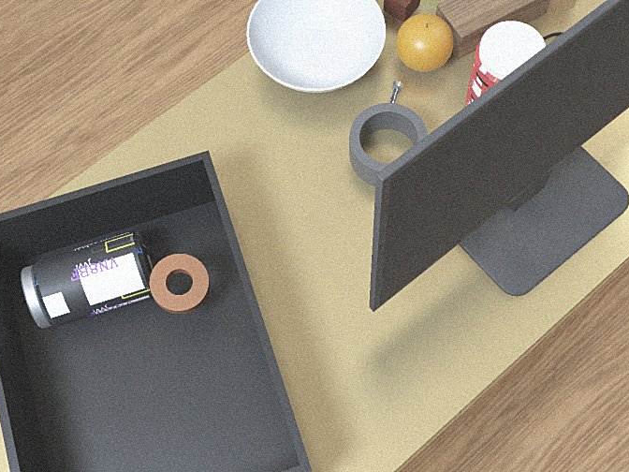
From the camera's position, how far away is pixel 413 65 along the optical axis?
1.26 metres

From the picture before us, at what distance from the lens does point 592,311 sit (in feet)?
6.89

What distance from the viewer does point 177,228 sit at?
1214 millimetres

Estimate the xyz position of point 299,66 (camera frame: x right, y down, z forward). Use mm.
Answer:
(-20, -237, 1301)

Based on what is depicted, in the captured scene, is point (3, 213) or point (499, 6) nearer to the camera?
point (3, 213)

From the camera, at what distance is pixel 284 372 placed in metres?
1.14

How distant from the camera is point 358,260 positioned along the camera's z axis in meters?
1.19

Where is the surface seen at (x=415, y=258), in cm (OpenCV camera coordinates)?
(10.7, 2.3, 98.9)

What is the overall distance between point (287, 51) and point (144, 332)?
17.45 inches

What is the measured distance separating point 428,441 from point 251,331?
25.4 centimetres

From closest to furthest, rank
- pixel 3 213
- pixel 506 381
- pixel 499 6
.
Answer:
pixel 3 213, pixel 499 6, pixel 506 381

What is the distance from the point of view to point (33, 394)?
3.733 ft

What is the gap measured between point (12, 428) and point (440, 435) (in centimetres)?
118.4

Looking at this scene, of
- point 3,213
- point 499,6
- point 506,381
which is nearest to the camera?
point 3,213

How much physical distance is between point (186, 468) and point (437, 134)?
21.89 inches

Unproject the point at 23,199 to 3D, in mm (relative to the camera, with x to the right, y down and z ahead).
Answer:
(-698, -89, 2263)

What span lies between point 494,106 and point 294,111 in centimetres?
53.2

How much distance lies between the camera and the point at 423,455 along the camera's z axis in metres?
1.99

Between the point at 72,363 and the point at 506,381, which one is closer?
the point at 72,363

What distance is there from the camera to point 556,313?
1.15 metres

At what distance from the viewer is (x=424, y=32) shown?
123.4 cm

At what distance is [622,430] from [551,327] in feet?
3.21
